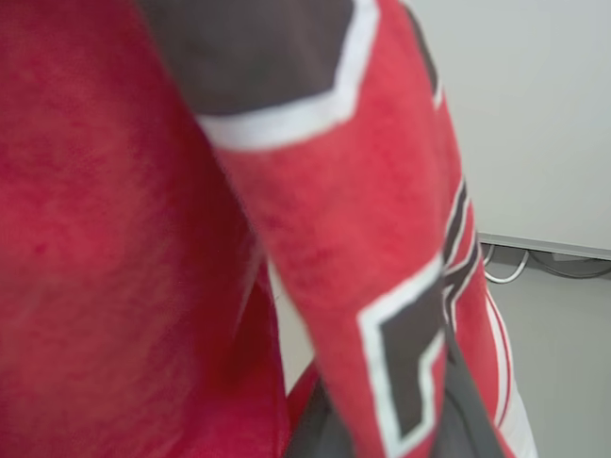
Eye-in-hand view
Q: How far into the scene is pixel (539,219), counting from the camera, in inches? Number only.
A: 26.1
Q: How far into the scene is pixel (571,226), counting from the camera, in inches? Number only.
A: 25.3
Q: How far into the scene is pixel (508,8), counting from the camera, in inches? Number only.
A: 20.8
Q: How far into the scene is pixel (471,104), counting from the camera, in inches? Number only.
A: 24.3
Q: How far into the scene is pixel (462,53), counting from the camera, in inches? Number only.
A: 23.1
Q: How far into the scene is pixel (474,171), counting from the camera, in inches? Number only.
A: 26.4
